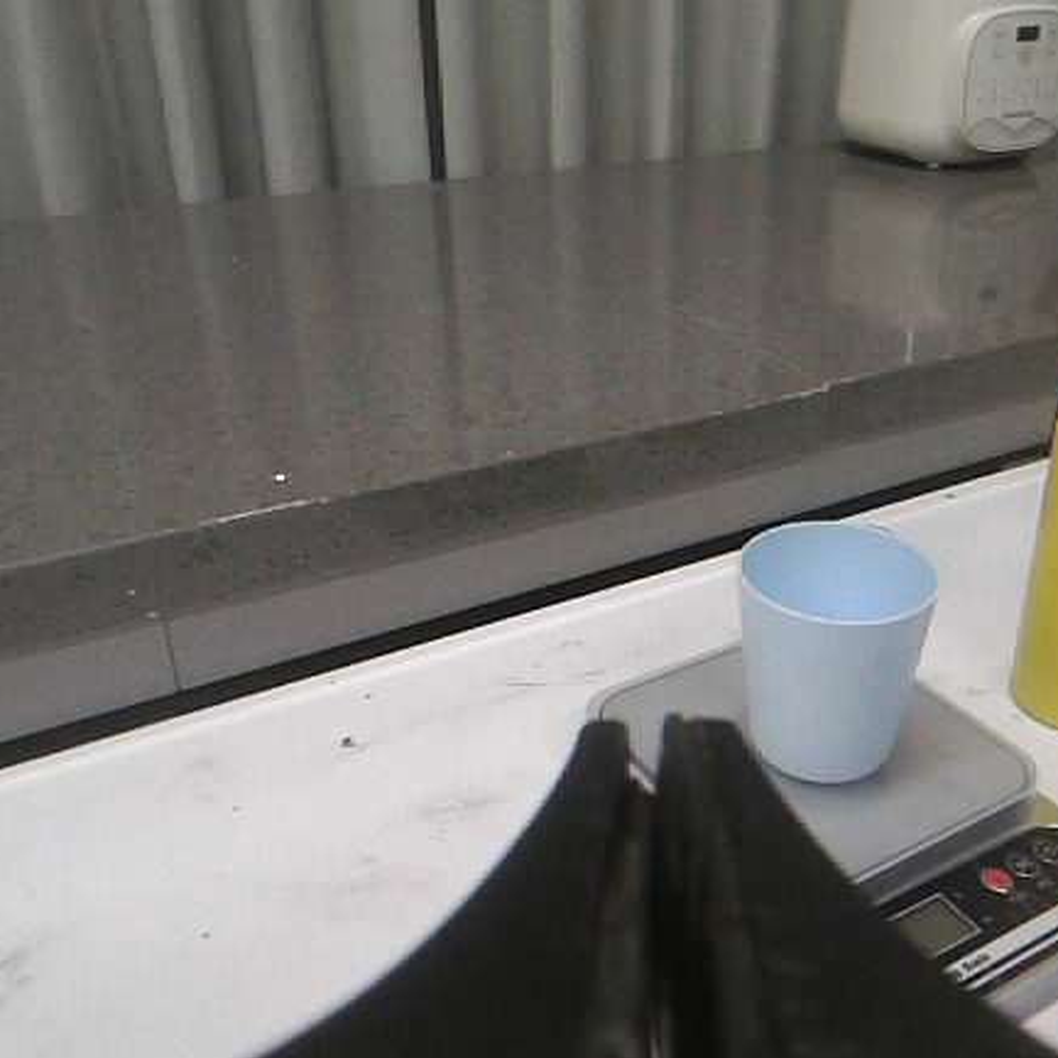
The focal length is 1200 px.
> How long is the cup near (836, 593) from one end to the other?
About 10.2 centimeters.
